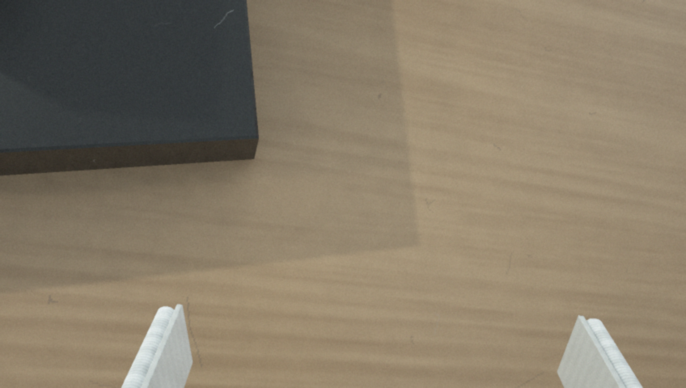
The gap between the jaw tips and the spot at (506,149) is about 127mm.
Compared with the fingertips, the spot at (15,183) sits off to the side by 117mm to the left.
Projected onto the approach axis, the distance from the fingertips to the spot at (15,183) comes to 68mm.
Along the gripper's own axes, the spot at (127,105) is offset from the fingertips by 67mm to the left, 32mm up and 55mm forward.
